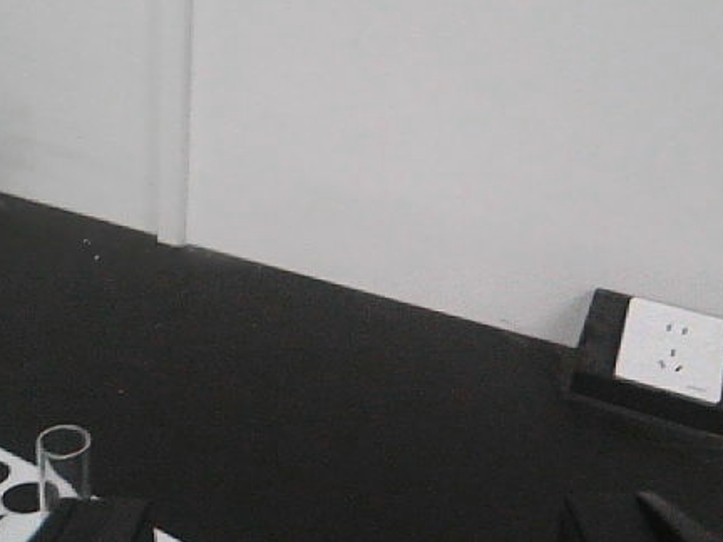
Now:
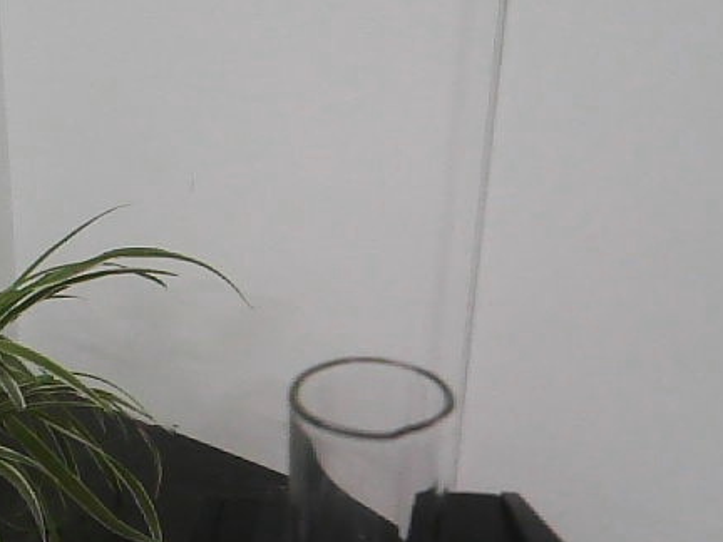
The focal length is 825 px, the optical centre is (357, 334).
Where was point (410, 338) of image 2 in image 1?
[128, 25]
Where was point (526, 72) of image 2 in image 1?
out of view
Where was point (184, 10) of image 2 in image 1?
out of view
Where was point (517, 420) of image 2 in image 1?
[245, 110]
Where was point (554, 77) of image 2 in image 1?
out of view
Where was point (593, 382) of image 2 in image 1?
[316, 63]
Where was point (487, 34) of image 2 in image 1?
out of view
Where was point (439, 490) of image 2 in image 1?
on the gripper
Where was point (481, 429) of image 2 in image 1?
[209, 122]
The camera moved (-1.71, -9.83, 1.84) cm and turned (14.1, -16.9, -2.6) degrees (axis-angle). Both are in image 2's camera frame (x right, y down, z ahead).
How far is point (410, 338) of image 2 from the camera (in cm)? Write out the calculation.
In image 1: (128, 25)
Lens distortion: small
With the camera's turn undone = (128, 25) rotated by (-14.1, 16.9, 2.6) degrees = (392, 245)
Parallax in y = 245 − 338 = -93 px
Pixels from centre = 245 − 334 = -89 px
Depth = (focal length × move down − pixels from centre × move ahead) / parallax = (825 × (-9.83) − (-89) × 1.84) / (-93) = (-8109.75 − (-163.76)) / (-93) = -7945.99 / (-93) = 85.4 cm
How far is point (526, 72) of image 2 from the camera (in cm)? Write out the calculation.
In image 1: out of view, so can't triangulate
Depth by eye ≈ 73.2 cm
